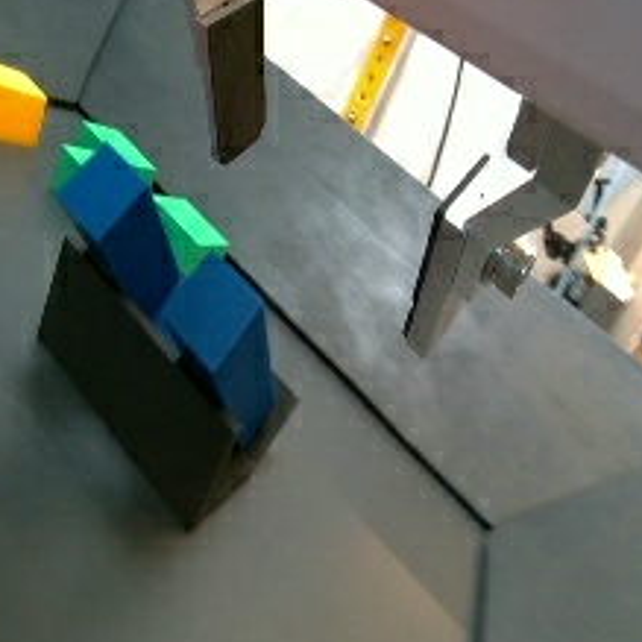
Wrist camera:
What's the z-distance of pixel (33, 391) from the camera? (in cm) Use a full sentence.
Pixel (33, 391) appears at a camera distance of 21.3 cm.
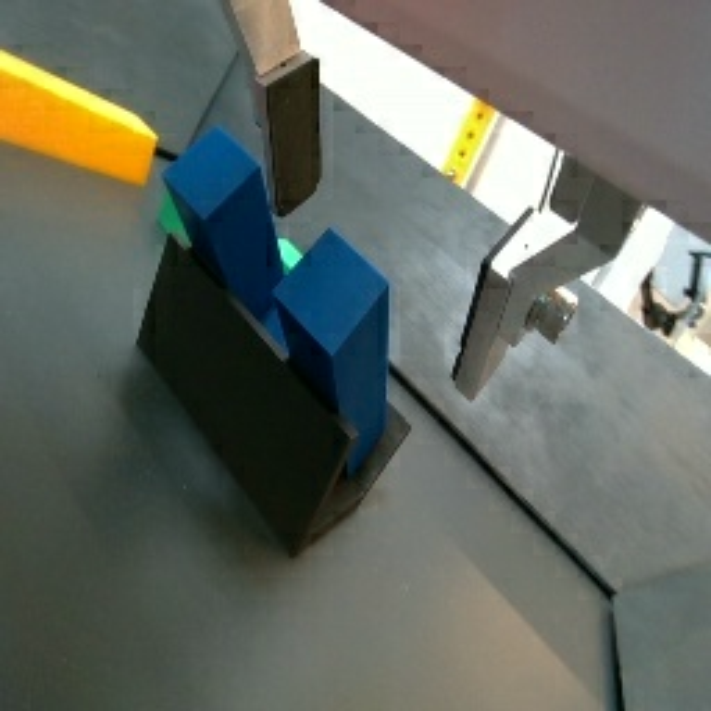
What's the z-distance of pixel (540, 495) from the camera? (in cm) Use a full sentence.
Pixel (540, 495) appears at a camera distance of 35.4 cm.
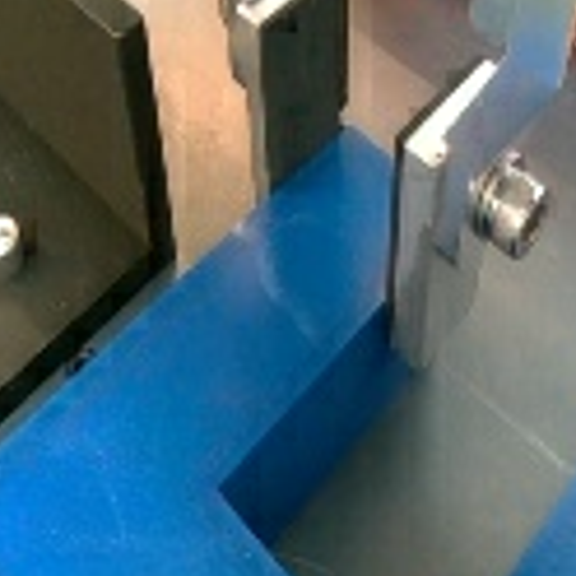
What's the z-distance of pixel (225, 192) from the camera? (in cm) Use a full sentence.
Pixel (225, 192) appears at a camera distance of 19.1 cm.
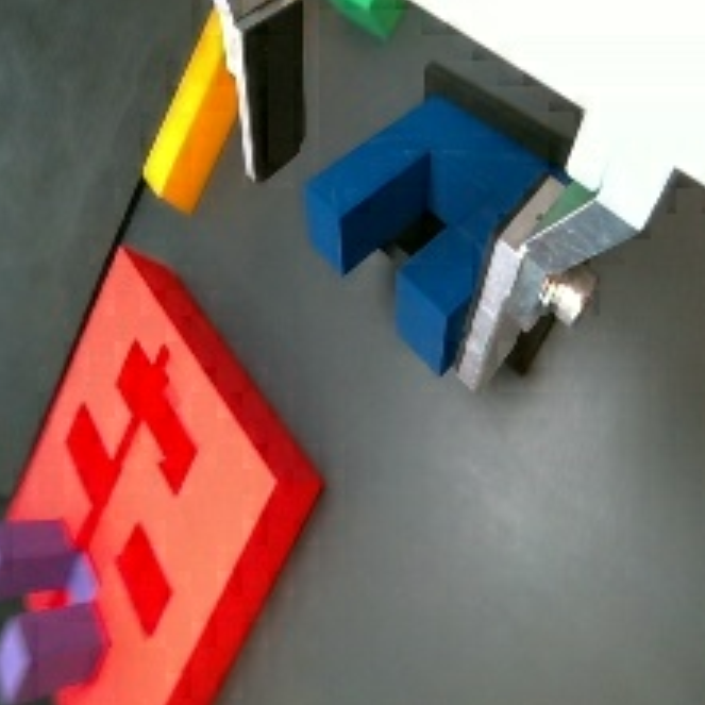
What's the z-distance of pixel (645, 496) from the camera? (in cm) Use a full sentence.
Pixel (645, 496) appears at a camera distance of 24.6 cm.
